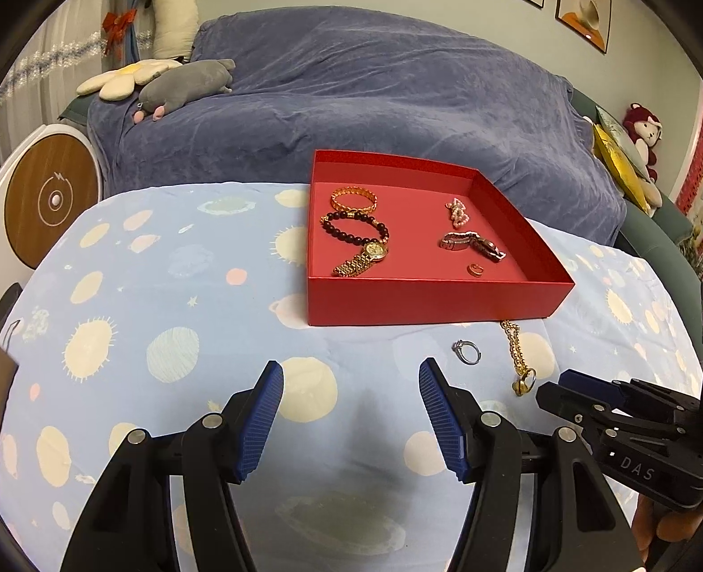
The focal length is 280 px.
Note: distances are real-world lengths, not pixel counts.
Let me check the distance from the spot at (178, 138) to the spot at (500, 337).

0.970 meters

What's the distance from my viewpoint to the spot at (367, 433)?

0.153 meters

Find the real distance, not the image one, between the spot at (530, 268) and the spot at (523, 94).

1.327 meters

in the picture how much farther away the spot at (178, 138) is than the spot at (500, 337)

0.453 meters

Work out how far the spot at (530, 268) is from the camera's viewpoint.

0.266 meters

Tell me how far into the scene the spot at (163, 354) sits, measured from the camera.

0.169 meters

